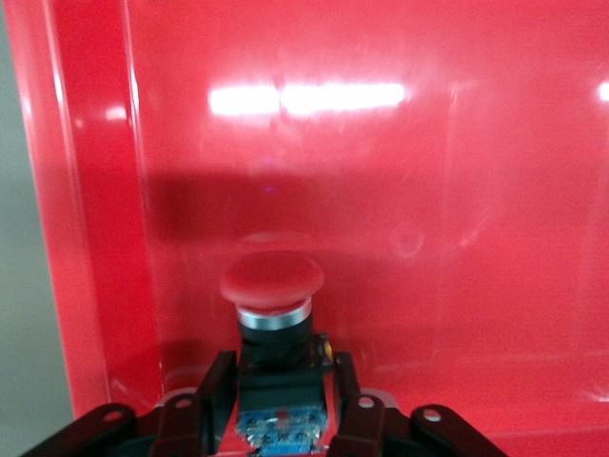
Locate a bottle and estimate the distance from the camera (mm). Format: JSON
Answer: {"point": null, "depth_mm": null}
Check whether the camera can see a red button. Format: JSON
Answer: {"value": true}
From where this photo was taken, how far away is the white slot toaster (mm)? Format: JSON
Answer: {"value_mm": null}
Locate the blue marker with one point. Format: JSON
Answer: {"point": null}
